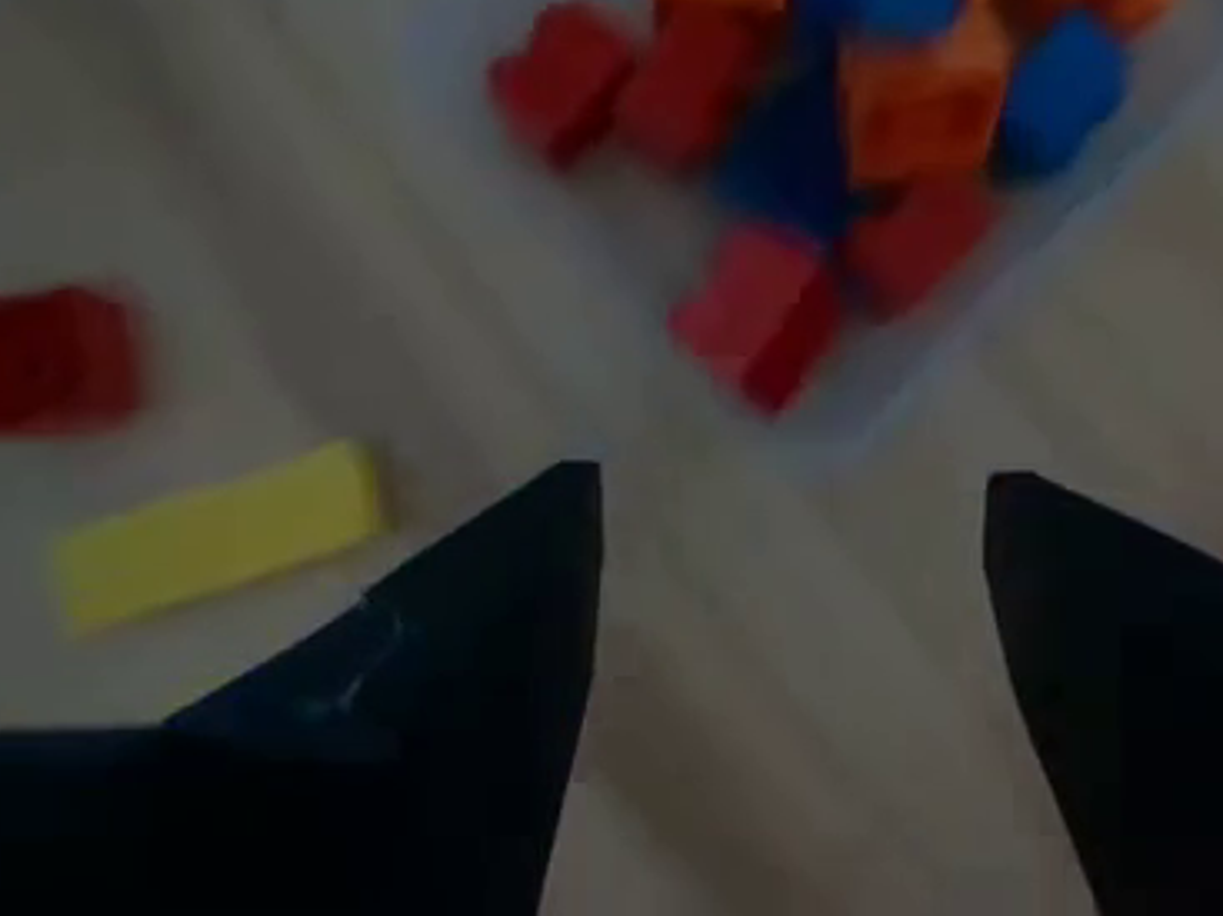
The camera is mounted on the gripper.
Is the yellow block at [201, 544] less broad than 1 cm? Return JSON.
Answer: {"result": false}
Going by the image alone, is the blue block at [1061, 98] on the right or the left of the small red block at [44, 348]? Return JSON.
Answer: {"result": "right"}
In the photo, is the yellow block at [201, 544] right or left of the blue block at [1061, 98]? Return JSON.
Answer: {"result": "left"}
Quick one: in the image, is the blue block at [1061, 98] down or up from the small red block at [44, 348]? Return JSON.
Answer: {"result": "up"}
